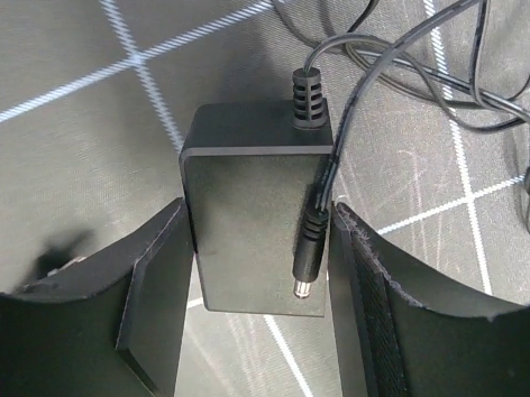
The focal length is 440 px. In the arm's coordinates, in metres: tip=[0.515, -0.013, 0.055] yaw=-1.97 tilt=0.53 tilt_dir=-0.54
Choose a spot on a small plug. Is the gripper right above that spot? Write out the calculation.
Small plug: at (314, 221)
Where the gripper would land: (259, 209)
Error right in the image ≈ 0.015 m
Error up in the image ≈ 0.006 m, ignoring height (the point only appears below the landing spot because of the viewpoint)
Image right, in the arm's axes = (cos(yaw), sin(yaw)) = (cos(-1.97), sin(-1.97)) = (-0.389, -0.921)
Image up, in the arm's axes = (-sin(yaw), cos(yaw)) = (0.921, -0.389)
Move = error right × image right + error up × image up = 0.015 × (-0.389, -0.921) + 0.006 × (0.921, -0.389) = (0.000, -0.016) m
New position = tip + move = (0.515, -0.013) + (0.000, -0.016) = (0.515, -0.029) m
Distance to move = √(0.000² + (-0.016)²) = 0.016 m
Lined up (within 0.02 m)? 0.016 < 0.02, so yes
